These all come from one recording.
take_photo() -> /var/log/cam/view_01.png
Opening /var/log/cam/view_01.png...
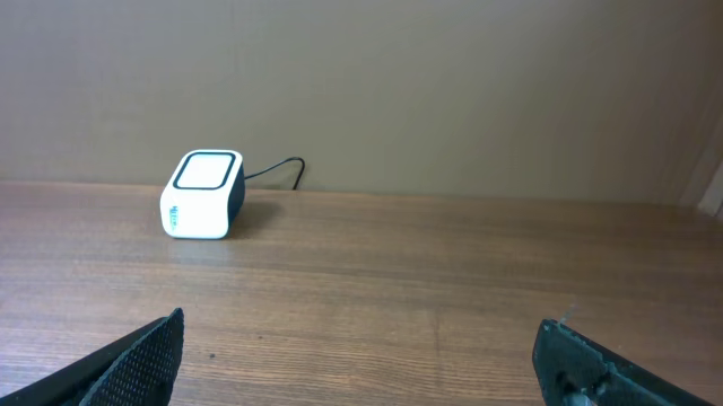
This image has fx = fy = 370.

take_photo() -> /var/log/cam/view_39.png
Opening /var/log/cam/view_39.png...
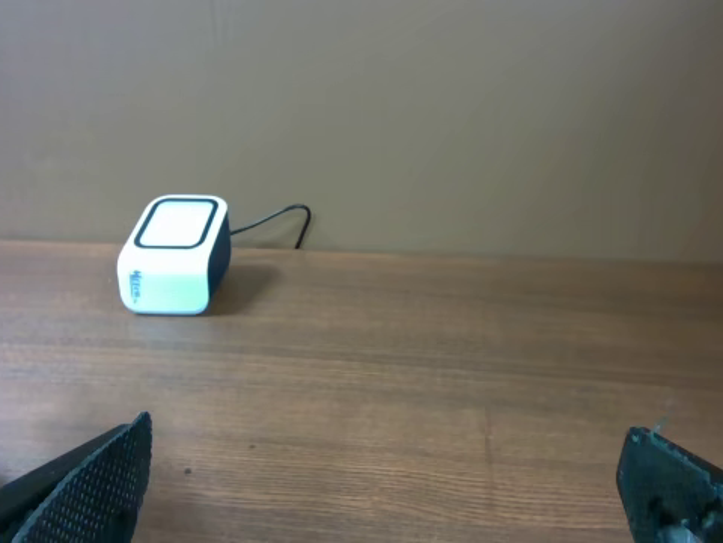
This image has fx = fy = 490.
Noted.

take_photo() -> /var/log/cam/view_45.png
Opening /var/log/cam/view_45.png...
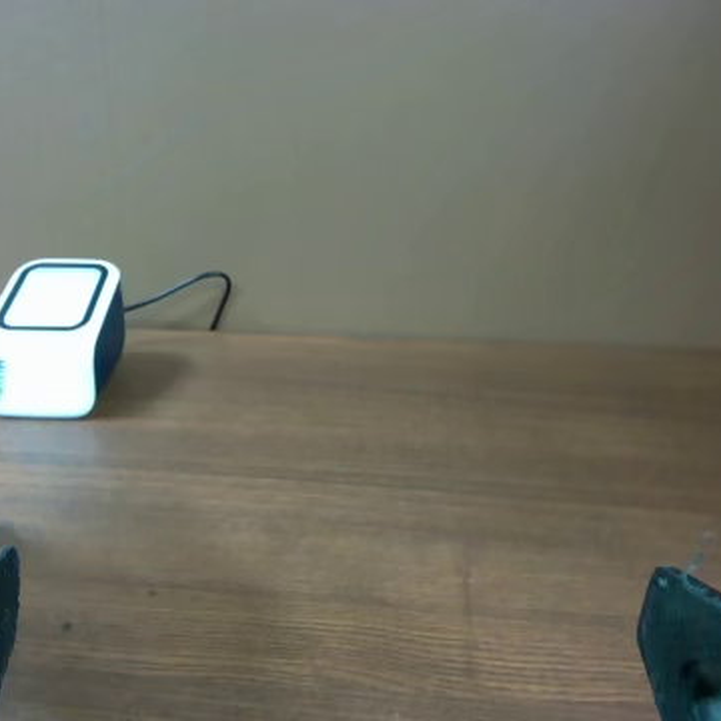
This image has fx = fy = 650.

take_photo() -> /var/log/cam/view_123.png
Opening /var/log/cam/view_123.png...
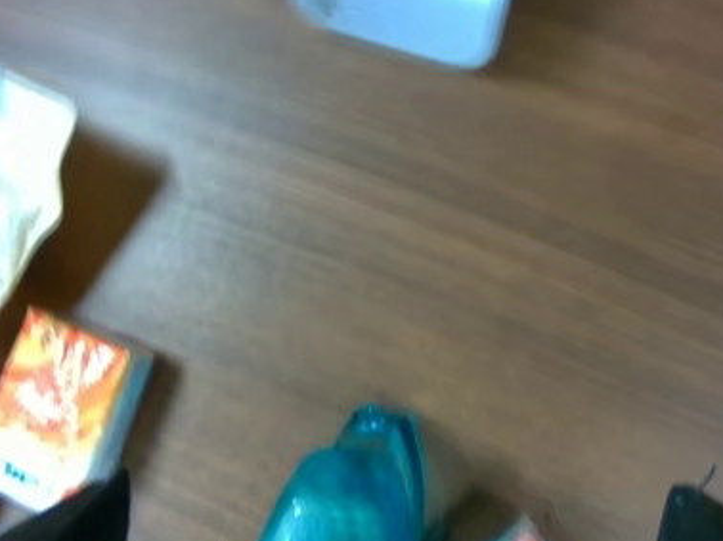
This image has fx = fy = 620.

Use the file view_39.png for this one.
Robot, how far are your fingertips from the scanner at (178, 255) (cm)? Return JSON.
{"estimate_cm": 43.0}
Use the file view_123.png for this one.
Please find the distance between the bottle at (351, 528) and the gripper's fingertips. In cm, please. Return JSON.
{"estimate_cm": 4.2}
